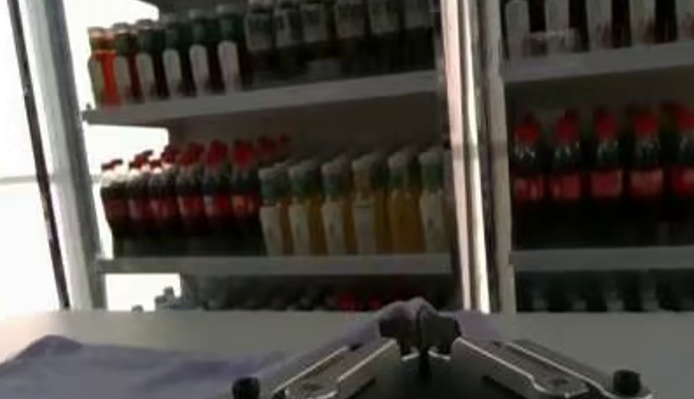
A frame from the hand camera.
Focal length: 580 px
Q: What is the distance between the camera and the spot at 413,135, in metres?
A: 1.473 m
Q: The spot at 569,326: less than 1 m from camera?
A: yes
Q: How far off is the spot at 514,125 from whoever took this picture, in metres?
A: 1.285 m
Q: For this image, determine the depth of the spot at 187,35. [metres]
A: 1.341 m
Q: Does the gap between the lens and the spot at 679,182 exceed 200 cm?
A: no
